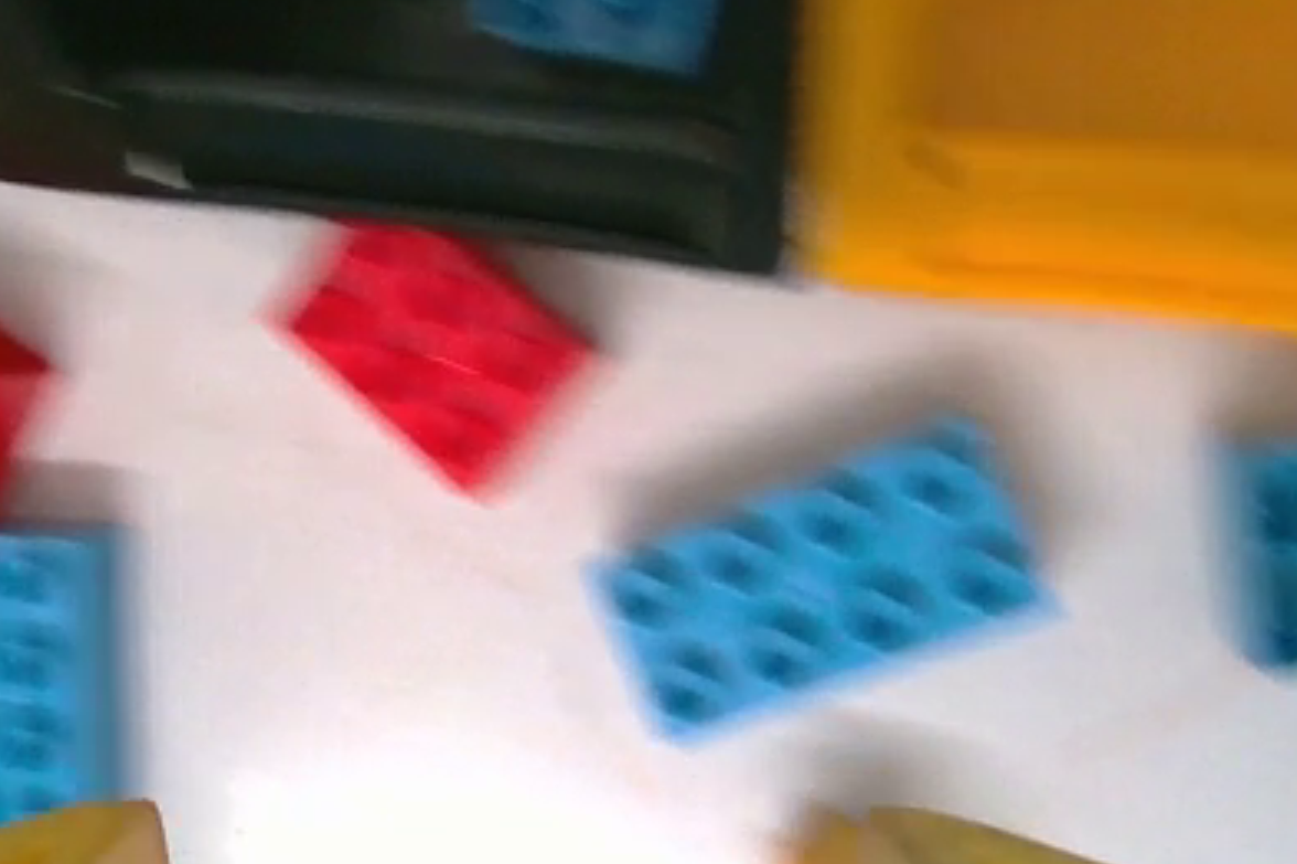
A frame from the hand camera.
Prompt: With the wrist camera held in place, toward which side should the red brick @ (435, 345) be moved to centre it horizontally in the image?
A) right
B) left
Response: A

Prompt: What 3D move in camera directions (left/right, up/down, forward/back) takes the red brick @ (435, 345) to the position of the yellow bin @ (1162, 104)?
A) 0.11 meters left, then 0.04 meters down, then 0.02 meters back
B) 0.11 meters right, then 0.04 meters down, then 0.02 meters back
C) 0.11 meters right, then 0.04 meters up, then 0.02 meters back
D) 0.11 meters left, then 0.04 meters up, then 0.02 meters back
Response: C

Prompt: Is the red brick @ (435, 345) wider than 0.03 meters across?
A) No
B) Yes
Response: B

